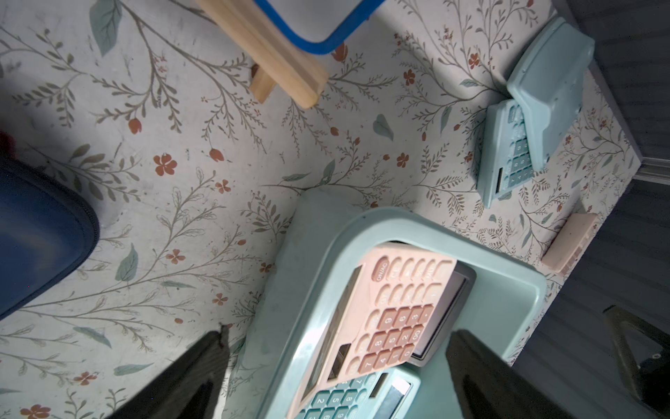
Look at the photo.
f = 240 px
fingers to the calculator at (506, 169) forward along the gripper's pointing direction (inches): 9.4
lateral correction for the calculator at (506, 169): right
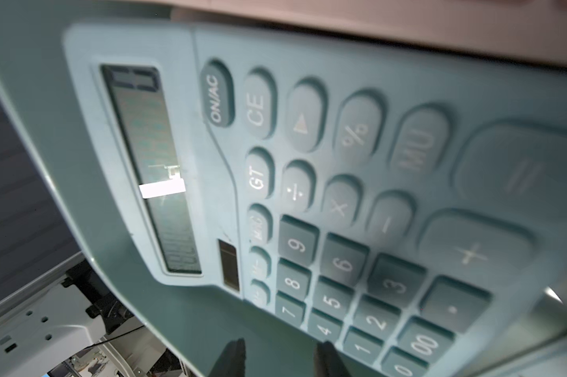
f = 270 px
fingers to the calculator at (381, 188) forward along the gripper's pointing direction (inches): 0.2
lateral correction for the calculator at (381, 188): right
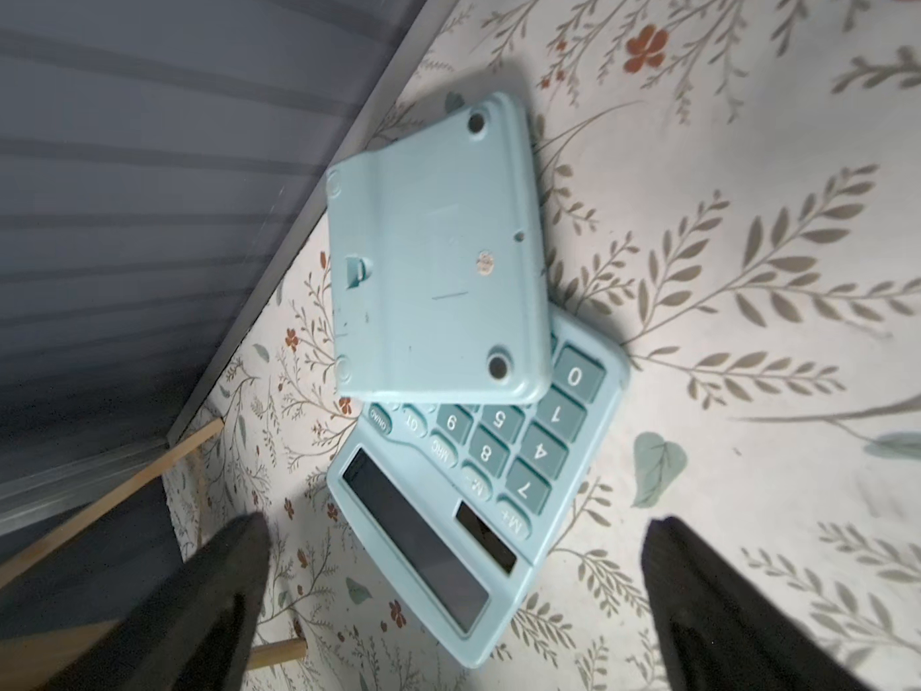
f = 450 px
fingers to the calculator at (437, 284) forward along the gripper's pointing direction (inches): 4.5
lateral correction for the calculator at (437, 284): left
